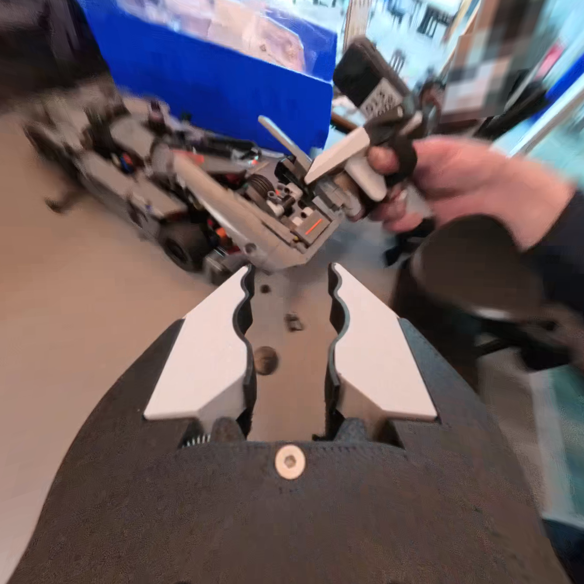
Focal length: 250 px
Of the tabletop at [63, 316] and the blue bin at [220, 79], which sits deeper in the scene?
The blue bin sits farther back.
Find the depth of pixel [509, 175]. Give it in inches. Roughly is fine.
Looks like 8 inches.
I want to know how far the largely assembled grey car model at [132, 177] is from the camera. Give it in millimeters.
I'd say 210 millimeters.
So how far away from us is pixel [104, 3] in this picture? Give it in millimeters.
Roughly 254 millimeters.
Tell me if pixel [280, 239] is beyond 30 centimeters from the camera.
nope
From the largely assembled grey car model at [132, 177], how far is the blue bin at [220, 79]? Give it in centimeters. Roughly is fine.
roughly 18 centimeters
